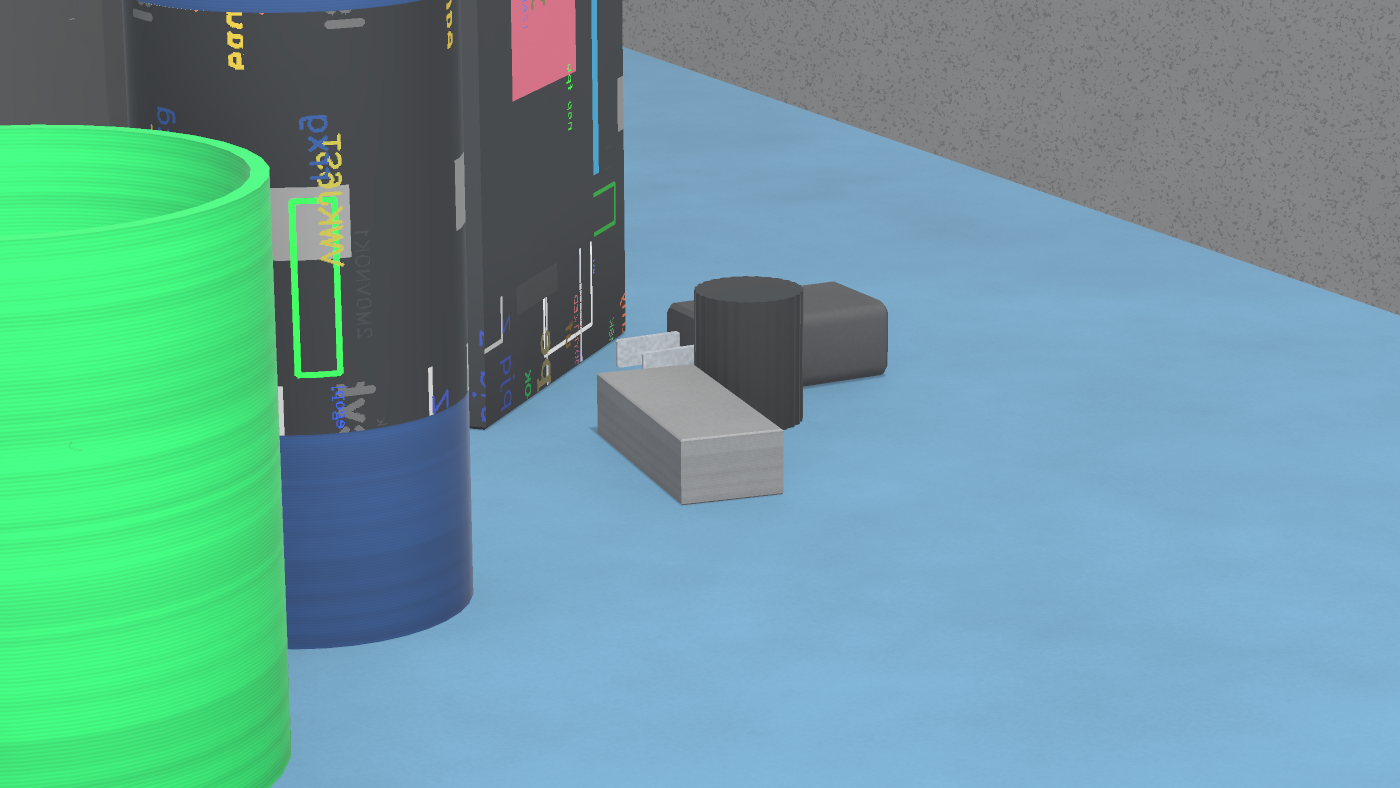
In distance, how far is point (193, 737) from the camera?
54.2 centimetres

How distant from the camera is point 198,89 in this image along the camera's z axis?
60.1 centimetres

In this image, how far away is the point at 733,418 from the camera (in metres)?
0.718

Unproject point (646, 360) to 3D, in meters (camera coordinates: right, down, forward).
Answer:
(-0.012, -0.007, 0.776)

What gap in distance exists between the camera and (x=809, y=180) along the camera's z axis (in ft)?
3.304

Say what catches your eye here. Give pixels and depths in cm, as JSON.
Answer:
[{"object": "block", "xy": [690, 434], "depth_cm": 70.7}]

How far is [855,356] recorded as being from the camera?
0.795m

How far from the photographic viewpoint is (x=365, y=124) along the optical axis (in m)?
0.604

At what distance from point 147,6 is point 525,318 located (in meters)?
0.187

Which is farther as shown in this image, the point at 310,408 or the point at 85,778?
the point at 310,408

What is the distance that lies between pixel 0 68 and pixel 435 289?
100 millimetres

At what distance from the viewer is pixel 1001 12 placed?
10.760 feet

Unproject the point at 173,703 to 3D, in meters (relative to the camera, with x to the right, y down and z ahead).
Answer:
(-0.081, 0.048, 0.538)

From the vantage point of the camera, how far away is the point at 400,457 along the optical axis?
2.045 feet

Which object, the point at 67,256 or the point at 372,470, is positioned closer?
the point at 67,256

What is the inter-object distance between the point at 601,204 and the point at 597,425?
7.3 centimetres

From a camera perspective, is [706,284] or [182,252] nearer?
[182,252]

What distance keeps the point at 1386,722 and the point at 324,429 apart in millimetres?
190
